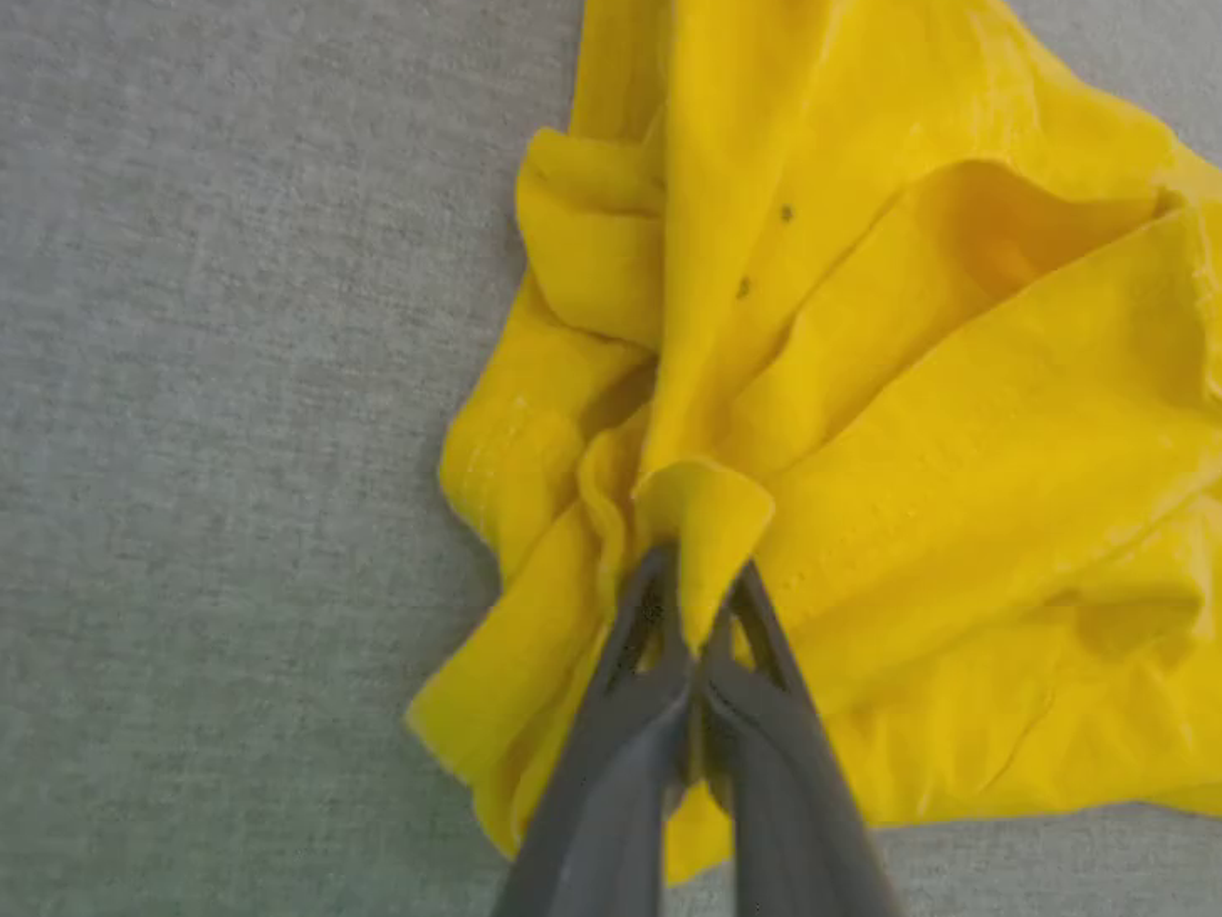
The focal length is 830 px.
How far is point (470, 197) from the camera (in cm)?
14.6
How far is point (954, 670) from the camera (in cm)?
15.2
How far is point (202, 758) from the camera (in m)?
0.12
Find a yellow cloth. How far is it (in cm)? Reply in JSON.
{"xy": [932, 351], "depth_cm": 14.7}
